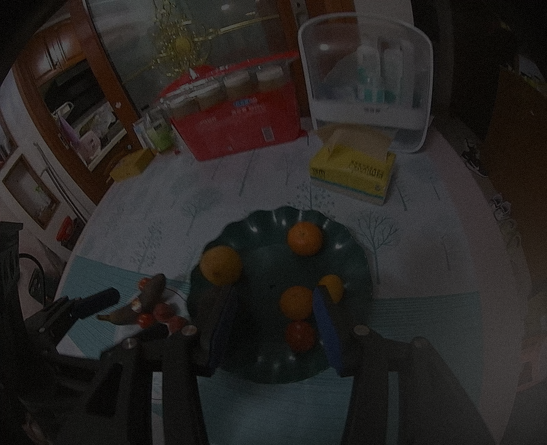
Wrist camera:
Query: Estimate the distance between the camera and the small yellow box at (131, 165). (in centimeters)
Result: 56.1
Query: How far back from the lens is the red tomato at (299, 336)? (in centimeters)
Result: 20.0
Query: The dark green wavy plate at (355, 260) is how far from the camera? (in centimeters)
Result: 24.4
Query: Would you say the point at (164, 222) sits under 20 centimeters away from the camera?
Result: no
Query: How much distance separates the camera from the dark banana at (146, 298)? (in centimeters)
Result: 26.6
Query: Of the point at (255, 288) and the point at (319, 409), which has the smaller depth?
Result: point at (319, 409)
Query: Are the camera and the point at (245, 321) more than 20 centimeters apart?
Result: yes
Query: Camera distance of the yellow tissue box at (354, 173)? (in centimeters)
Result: 29.0
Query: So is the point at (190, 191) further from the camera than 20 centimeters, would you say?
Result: yes
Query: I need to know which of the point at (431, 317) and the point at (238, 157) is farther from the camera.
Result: point at (238, 157)
